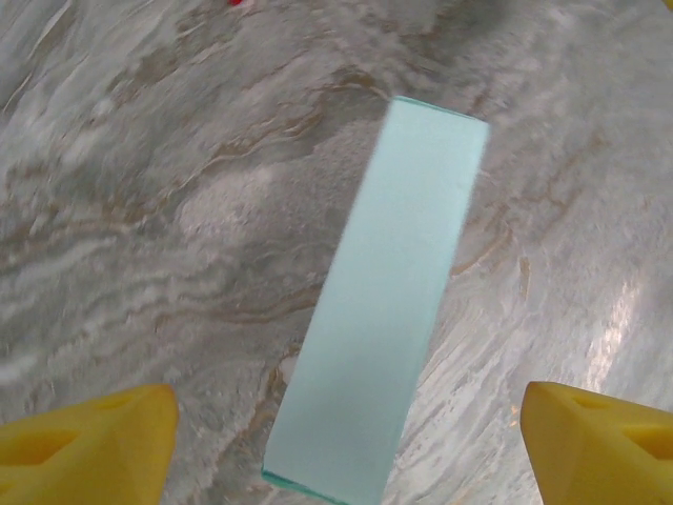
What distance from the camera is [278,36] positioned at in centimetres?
30.3

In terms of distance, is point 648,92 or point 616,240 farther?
point 648,92

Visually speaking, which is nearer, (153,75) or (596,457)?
(596,457)

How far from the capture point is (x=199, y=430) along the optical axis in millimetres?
242

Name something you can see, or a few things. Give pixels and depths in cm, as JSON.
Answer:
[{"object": "box", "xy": [379, 305], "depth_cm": 14.7}]

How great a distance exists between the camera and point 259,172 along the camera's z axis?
0.278 meters

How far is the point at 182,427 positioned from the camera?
24.2cm

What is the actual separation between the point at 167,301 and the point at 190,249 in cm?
3.6

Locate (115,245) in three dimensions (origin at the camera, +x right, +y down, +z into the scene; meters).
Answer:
(-0.151, -0.005, 0.273)

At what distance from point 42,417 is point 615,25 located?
0.375m

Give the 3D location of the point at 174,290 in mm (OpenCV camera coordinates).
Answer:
(-107, 24, 263)

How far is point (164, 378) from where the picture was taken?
25.0 cm

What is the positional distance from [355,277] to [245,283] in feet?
0.423

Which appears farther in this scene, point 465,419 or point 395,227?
point 465,419

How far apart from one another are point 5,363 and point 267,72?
0.850ft

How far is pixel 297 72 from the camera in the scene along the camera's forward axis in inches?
11.60

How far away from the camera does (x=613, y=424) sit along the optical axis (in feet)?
0.226

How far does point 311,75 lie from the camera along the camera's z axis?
0.293 metres
